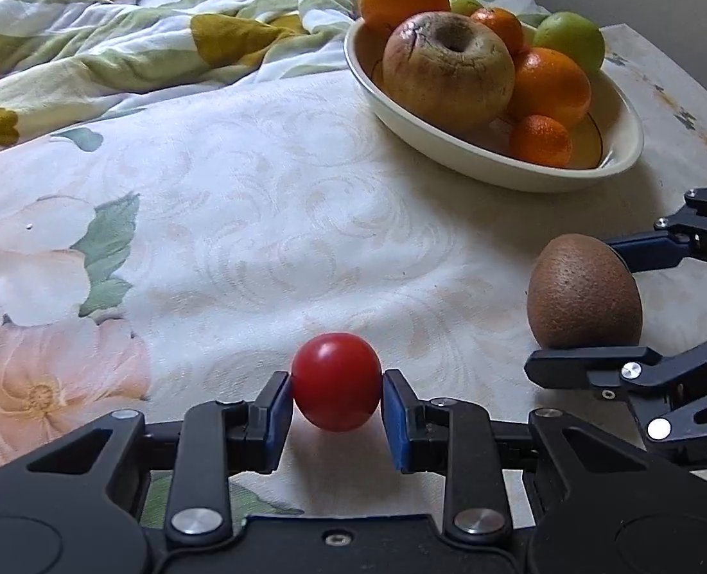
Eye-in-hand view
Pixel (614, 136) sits 267 millimeters from the camera.
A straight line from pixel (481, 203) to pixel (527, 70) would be 90 millimeters long.
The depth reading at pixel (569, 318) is 165 millimeters.
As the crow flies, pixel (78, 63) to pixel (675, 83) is 714 millimeters.
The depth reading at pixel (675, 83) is 382 millimeters.
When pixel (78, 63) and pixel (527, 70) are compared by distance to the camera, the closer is pixel (527, 70).
